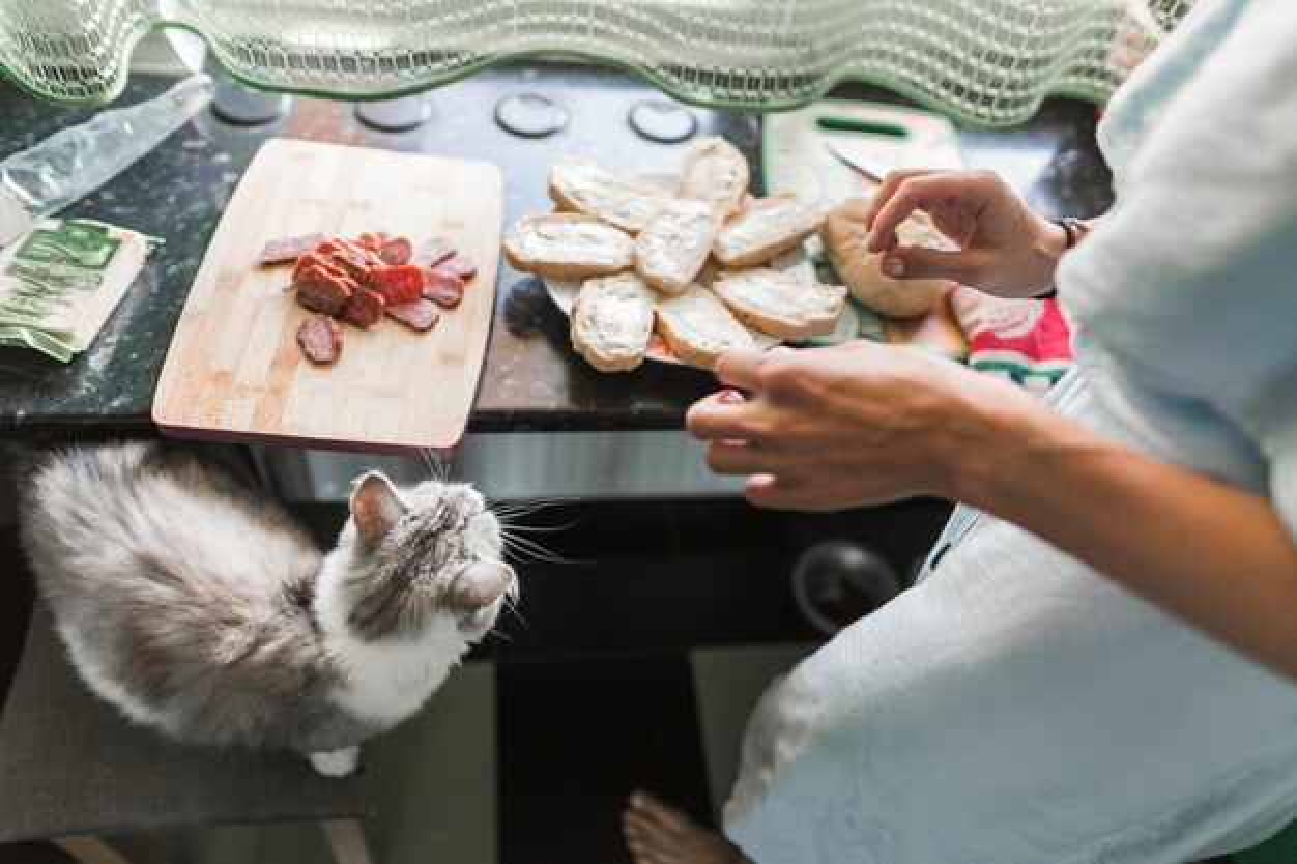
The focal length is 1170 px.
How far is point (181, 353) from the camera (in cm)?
84.8
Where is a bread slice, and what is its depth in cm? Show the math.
Position in the image: (780, 301)
Endpoints: (711, 286), (840, 313)
Size in the image = √((840 − 711)² + (313 − 286)²) = 132 px
Real size ≈ 10.2 cm
Distance from the camera = focal length × real size / size in the image = 1170 × 10.2 / 132 = 90.4 cm
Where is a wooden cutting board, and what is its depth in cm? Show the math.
Position in the image: (373, 363)
Endpoints: (166, 434), (490, 164)
Size in the image = √((490 − 166)² + (434 − 164)²) = 422 px
Real size ≈ 31.4 cm
Distance from the camera = focal length × real size / size in the image = 1170 × 31.4 / 422 = 87.1 cm
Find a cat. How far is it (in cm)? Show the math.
Position in the image: (255, 599)
Endpoints: (27, 558), (483, 632)
Size in the image = √((483 − 27)² + (632 − 558)²) = 462 px
Real size ≈ 33.3 cm
Distance from the camera = focal length × real size / size in the image = 1170 × 33.3 / 462 = 84.3 cm
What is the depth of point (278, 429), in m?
0.82
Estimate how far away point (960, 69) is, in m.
0.98
